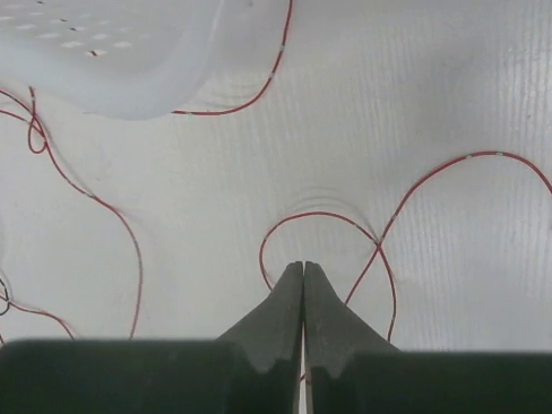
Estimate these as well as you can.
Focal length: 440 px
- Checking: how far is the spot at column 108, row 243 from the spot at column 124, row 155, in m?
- 0.072m
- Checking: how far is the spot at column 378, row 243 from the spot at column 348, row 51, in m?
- 0.104m
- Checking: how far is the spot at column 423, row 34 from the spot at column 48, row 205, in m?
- 0.281m
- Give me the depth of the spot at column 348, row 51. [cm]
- 21.7cm
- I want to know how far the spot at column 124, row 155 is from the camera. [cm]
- 29.1cm
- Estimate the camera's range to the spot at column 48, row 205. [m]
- 0.333m
